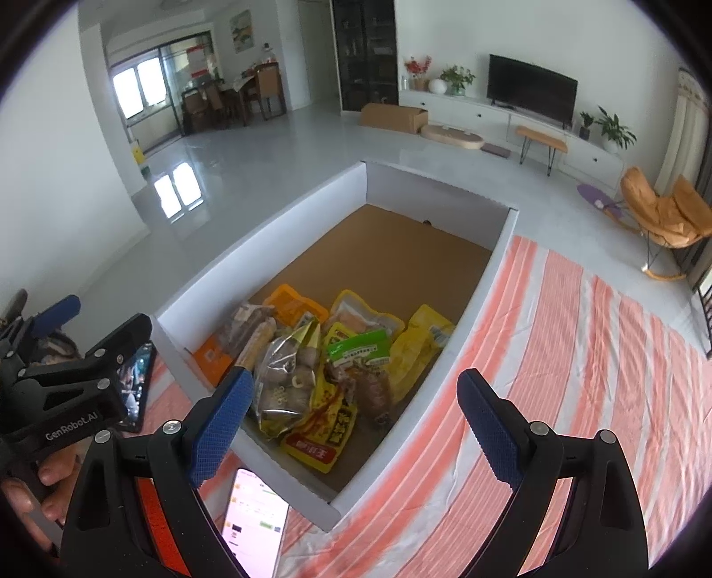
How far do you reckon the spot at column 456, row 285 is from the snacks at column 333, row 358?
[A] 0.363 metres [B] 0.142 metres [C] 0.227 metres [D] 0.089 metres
C

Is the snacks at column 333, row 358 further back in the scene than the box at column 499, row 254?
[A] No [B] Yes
A

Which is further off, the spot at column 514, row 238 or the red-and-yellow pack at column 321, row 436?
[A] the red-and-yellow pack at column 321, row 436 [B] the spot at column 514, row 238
B

